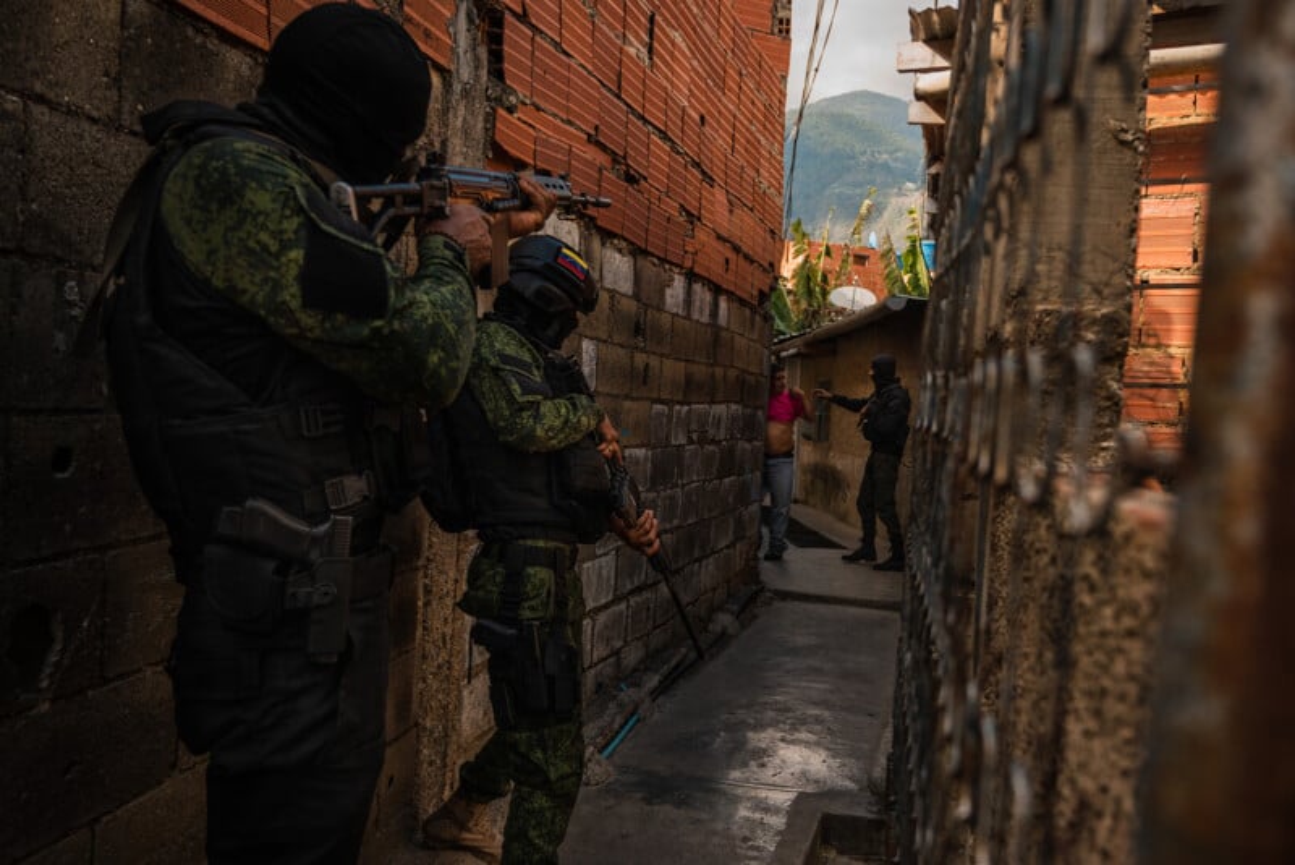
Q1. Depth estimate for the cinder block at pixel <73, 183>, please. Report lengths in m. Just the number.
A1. 1.80

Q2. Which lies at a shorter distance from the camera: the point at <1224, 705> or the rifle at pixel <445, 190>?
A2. point at <1224, 705>

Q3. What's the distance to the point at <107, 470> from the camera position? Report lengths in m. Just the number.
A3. 1.88

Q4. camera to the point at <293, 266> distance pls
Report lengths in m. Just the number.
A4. 1.61

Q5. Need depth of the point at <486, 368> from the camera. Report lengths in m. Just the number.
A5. 2.49

